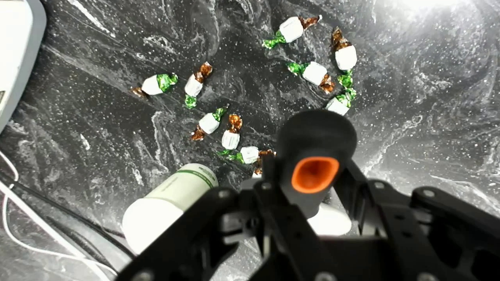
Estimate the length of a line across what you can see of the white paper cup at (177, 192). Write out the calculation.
True size ≈ 12.6 cm
Edges: (125, 237), (207, 167)
Size in pixels = √((207 - 125)² + (237 - 167)²) = 108 px
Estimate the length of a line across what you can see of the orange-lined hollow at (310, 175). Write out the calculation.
True size ≈ 2.3 cm
Edges: (292, 175), (335, 175)
Size in pixels = 335 - 292 = 43 px
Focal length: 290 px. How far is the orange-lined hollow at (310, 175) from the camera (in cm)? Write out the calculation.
Distance = focal length · true size / size in pixels = 290 · 2.3 / 43 = 15.5 cm
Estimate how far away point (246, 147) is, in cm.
36.0
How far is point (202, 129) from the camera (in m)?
0.364
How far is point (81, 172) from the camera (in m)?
0.434
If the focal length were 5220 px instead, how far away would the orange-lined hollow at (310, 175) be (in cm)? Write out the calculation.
Distance = focal length · true size / size in pixels = 5220 · 2.3 / 43 = 279.2 cm
